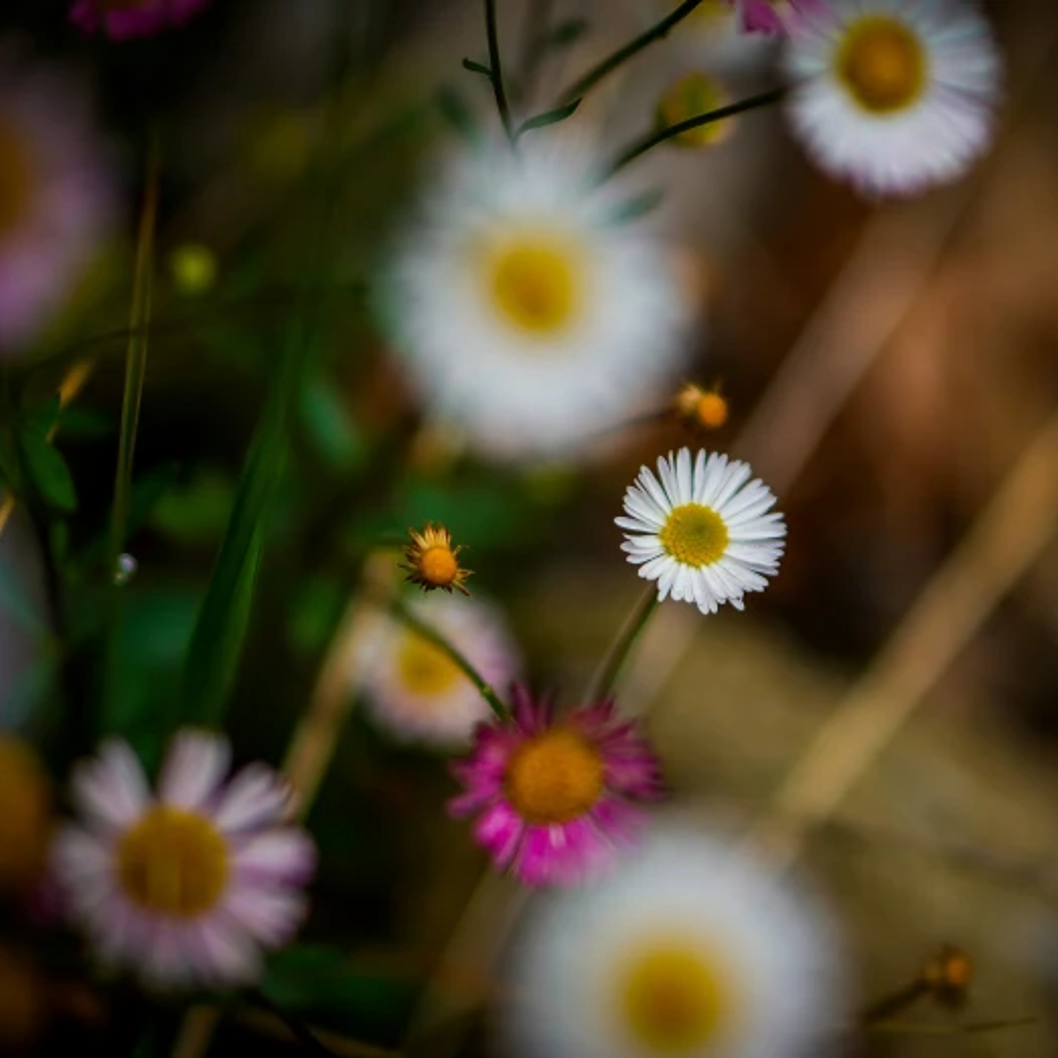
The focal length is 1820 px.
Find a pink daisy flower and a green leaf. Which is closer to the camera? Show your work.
Pink daisy flower: at (183, 864), depth ≈ 11.6 cm
Green leaf: at (335, 992), depth ≈ 14.2 cm
Compare the depths: 11.6 < 14.2
Closer: pink daisy flower
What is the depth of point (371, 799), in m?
0.17
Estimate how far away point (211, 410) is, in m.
0.19
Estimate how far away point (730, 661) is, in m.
0.19
